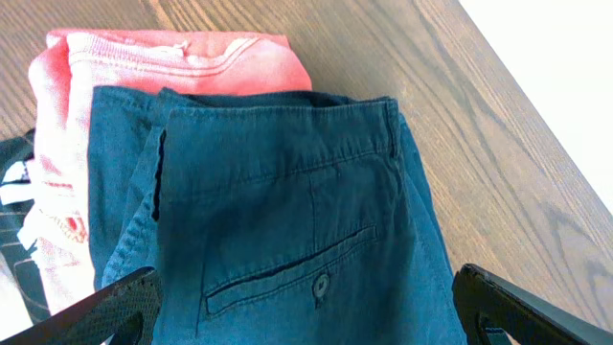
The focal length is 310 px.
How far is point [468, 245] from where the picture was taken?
34.6 cm
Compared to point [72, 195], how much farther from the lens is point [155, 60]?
3.4 cm
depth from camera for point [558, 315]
6.4 cm
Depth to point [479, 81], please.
40.5 cm
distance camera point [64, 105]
18.7 cm
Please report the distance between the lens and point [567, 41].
36.3 cm
